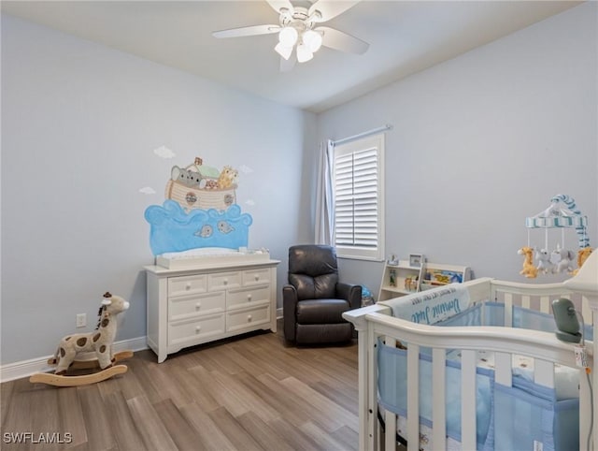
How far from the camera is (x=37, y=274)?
2416mm

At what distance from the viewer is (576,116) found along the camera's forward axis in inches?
84.3

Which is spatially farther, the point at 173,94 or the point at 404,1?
the point at 173,94

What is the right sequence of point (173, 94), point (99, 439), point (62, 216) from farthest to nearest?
point (173, 94) → point (62, 216) → point (99, 439)

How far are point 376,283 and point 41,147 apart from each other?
3.39 meters

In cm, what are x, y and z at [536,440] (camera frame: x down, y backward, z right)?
(66, -94, 74)

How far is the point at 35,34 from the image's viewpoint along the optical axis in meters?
2.39

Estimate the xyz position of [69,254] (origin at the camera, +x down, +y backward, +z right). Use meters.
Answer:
(0.25, -2.54, -1.93)

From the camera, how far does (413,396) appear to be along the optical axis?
1166 mm

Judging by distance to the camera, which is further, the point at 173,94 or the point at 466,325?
the point at 173,94

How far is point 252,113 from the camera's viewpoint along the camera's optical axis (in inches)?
144

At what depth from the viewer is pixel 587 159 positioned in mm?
2098

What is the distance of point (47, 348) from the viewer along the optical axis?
2.47 metres

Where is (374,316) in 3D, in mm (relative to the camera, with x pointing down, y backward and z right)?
(392, -1300, 323)

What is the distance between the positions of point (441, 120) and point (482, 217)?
1.01 m

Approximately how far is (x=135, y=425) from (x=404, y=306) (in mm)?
1710

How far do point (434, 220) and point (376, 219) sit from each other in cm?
70

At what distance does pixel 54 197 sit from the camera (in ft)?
8.11

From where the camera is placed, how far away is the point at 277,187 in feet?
12.8

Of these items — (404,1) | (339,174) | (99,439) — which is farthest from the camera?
(339,174)

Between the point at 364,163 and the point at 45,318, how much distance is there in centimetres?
343

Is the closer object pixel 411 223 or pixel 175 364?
pixel 175 364

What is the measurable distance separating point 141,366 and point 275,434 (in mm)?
1468
